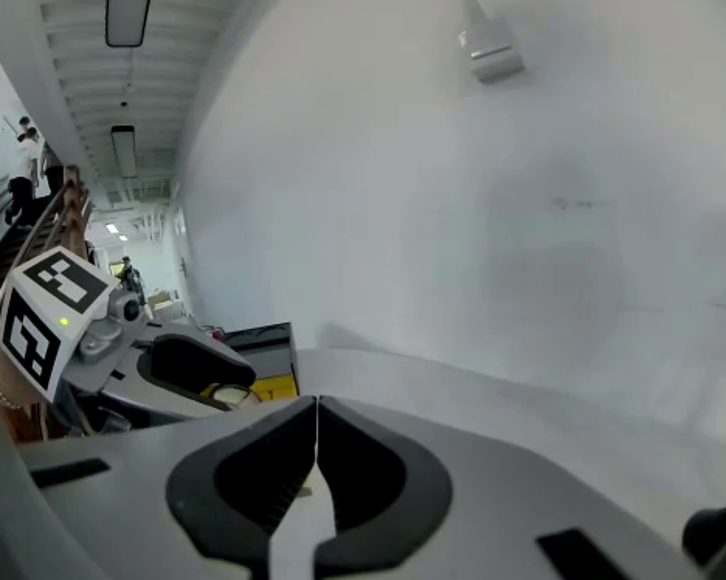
Question: Give me the range from the camera to point (480, 118).
Answer: 0.339 meters

Question: depth of point (331, 227)
Answer: 0.650 meters

Question: What's the distance from my viewpoint to point (334, 369)?
Answer: 0.534 meters

Question: In this picture, how far from the camera is point (436, 118)?
Answer: 0.385 meters

Question: Point (176, 82) from point (436, 118), distance?
Answer: 2.250 meters

Question: Which is closer to the camera if you compare point (176, 82) and point (428, 228)?
Answer: point (428, 228)

Question: What's the camera's distance to point (228, 318)?
Answer: 1.586 meters

Question: If you measured straight from point (428, 228) to point (334, 369) with a ruler, what would you get?
Answer: 0.376 meters

